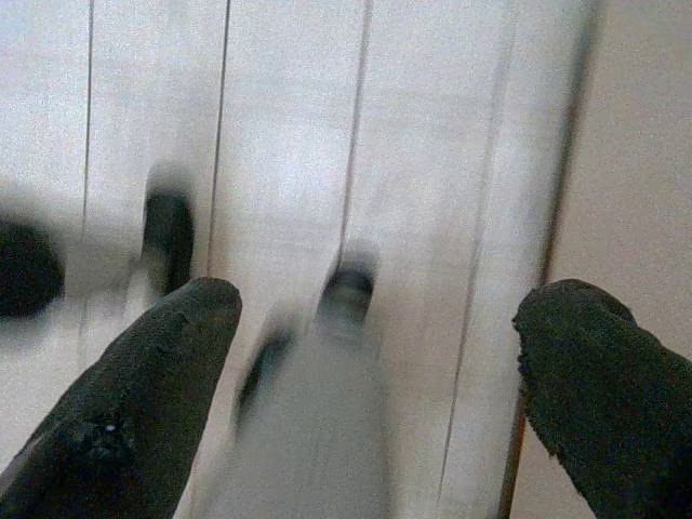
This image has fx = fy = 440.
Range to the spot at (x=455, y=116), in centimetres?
Depth: 60.0 centimetres.
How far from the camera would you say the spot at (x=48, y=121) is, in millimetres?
The camera is 617 millimetres from the spot at (x=48, y=121).
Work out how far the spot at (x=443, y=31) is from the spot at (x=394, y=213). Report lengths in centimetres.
That's roughly 25.2 centimetres.
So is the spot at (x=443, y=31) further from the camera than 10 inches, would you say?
yes
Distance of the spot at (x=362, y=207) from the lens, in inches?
It's roughly 24.4 inches from the lens.
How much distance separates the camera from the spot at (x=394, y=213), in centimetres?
62.0 centimetres or so.
